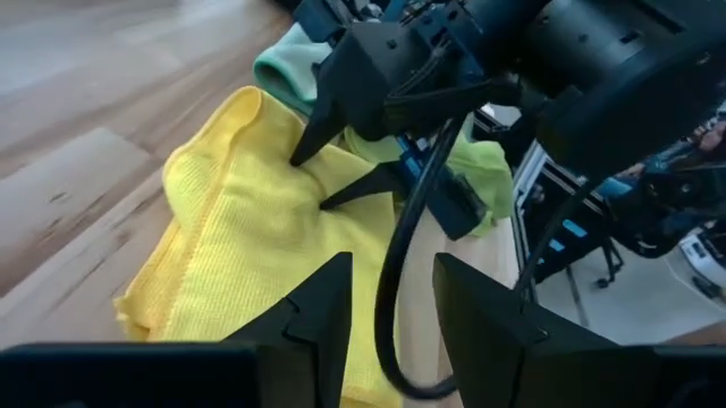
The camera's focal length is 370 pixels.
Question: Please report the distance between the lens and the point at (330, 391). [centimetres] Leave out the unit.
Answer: 7.2

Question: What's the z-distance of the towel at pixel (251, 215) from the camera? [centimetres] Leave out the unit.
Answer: 23.0

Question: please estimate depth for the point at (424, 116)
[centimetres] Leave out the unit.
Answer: 18.1

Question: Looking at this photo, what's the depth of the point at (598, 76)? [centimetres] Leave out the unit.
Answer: 15.3

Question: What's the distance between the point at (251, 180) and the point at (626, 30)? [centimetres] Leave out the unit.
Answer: 21.5

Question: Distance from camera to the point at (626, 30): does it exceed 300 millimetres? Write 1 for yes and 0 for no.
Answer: 0

